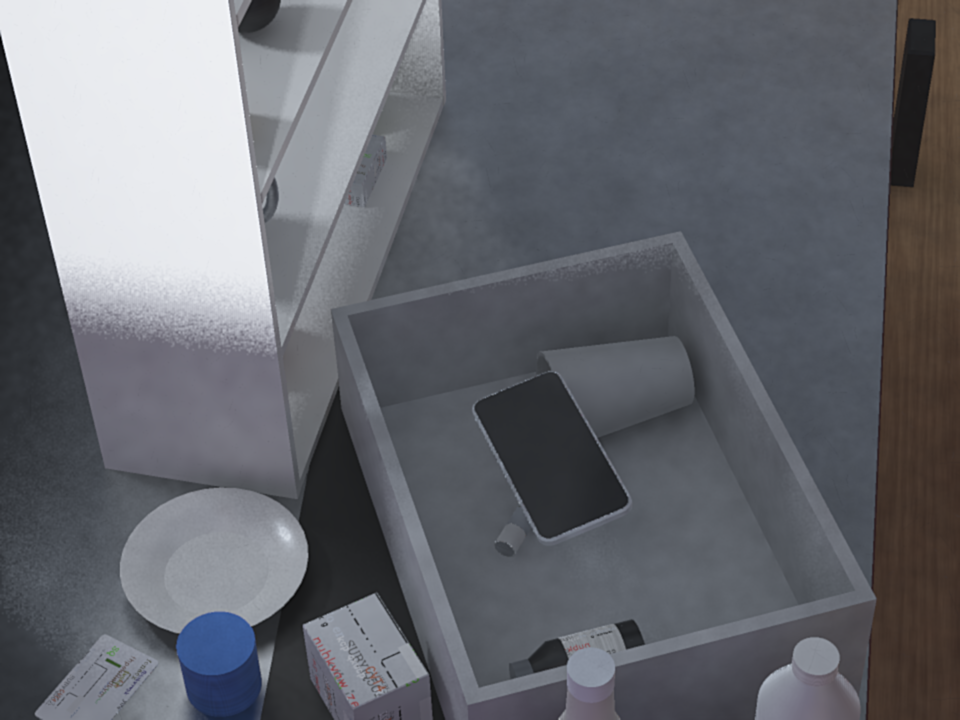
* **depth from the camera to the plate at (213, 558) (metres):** 1.66
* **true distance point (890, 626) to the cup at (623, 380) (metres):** 0.97
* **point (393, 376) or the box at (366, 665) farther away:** point (393, 376)
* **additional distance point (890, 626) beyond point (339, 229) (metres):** 0.61
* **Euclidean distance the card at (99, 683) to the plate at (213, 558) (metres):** 0.14
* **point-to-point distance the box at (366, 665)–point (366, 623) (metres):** 0.04
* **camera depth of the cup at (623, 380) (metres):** 1.69
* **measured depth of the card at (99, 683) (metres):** 1.59
